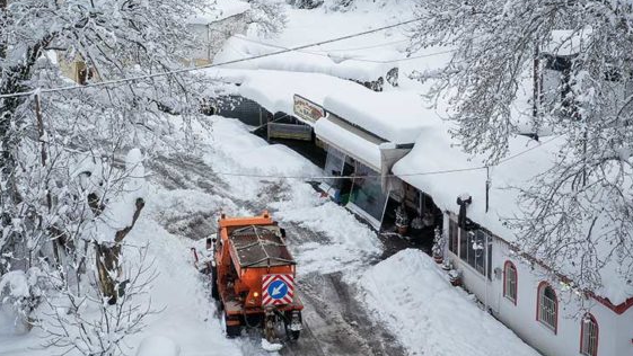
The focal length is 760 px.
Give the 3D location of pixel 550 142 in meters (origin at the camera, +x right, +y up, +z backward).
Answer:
(6.28, 0.95, -20.72)

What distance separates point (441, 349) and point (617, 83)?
685 cm

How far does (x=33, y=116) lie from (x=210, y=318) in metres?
6.60

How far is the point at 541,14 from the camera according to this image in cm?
1428

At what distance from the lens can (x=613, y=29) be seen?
13142 mm

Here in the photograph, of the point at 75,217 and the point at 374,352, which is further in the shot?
the point at 374,352

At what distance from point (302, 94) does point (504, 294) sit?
47.4 feet

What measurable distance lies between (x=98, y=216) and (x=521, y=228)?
8591 millimetres

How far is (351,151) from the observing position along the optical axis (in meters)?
24.9

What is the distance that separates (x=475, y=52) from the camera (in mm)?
16529

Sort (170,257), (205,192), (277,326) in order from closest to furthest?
(277,326)
(170,257)
(205,192)

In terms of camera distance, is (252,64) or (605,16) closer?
(605,16)

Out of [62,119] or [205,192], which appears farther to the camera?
[205,192]

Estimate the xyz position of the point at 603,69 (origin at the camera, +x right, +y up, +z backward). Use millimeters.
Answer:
(5020, 1906, -13559)

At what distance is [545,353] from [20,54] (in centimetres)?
1370

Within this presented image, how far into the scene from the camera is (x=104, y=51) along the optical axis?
19290 mm

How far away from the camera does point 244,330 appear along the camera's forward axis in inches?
714

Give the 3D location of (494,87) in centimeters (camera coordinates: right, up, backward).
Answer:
(383, 195, -1653)

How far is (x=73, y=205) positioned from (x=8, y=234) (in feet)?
4.39

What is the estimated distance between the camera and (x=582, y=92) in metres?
13.7

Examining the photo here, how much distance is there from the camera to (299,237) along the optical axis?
78.5 feet

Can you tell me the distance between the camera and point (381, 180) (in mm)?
23340

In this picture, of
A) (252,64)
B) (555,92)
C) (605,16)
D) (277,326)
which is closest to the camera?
(605,16)
